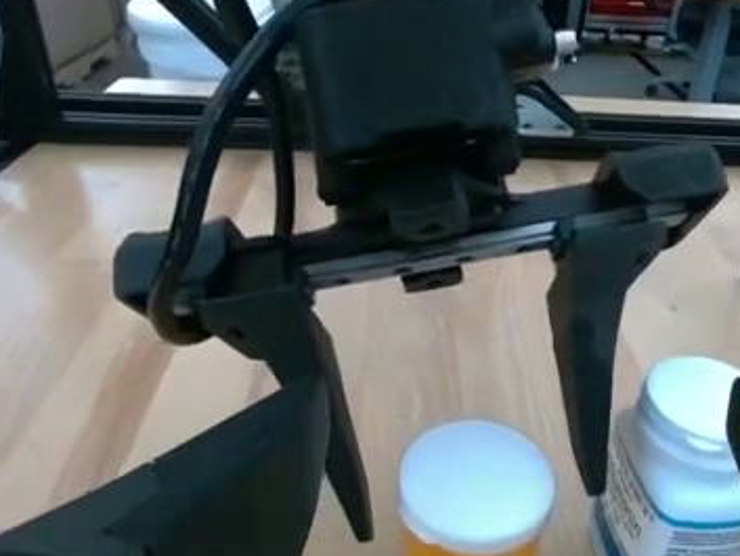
Seen from the gripper's frame, the fingertips reach the white bottle at 676,523 by moving five centimetres right, eight centimetres down and seven centimetres forward.
